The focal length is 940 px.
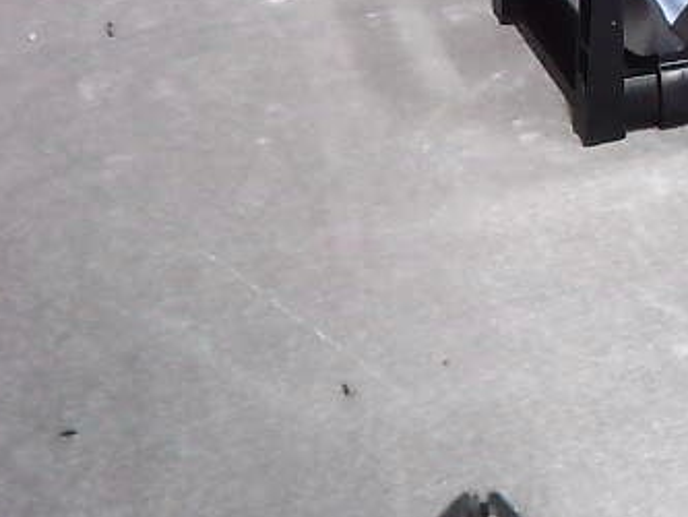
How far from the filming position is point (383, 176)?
0.334 m

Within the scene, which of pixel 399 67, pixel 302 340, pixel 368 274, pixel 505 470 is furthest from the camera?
pixel 399 67

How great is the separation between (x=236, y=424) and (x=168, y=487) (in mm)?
24

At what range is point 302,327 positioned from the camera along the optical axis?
27.7cm

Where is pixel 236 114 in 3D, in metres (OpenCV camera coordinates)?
(-0.041, -0.055, 0.379)

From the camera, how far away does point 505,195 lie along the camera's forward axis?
31.7 centimetres

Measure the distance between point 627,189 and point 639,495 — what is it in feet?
0.425

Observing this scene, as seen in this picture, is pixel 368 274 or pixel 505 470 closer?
pixel 505 470

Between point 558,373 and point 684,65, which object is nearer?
point 558,373

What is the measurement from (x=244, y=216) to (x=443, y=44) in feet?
0.450

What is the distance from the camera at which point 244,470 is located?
238 mm

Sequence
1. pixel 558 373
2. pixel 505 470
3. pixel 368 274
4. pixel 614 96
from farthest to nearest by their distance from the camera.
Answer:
pixel 614 96 → pixel 368 274 → pixel 558 373 → pixel 505 470

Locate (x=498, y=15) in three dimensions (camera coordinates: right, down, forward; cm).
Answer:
(6.9, -10.8, 42.3)

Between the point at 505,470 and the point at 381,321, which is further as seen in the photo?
the point at 381,321

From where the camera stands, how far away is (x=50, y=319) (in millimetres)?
294

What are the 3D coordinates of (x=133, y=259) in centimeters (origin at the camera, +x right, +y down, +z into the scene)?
(-6.6, 0.1, 31.2)

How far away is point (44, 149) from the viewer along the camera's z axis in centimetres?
37.1

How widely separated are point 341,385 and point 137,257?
9.2 centimetres

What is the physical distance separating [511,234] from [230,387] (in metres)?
0.103

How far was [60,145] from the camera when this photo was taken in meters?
0.373

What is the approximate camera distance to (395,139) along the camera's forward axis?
35.4 centimetres

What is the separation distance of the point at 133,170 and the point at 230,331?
0.100 m

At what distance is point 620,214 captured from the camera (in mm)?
302
